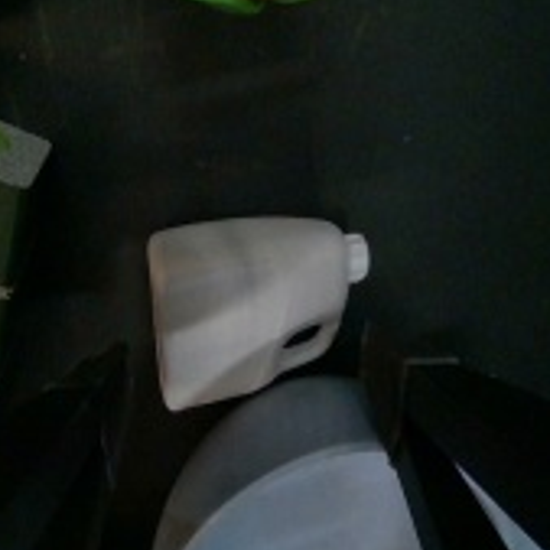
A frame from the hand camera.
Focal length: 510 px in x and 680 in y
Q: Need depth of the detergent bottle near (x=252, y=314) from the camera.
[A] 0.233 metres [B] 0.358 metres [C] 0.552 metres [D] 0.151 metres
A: [D]
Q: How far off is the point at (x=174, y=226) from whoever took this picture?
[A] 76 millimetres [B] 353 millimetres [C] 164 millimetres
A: [C]
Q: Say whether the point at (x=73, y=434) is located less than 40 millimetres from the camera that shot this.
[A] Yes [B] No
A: [B]
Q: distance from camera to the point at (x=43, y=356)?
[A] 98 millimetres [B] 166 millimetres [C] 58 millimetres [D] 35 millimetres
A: [B]
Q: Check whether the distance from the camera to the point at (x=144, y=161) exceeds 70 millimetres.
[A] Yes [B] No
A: [A]
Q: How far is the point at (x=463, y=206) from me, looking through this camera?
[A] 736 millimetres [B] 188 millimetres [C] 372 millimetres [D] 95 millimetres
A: [B]
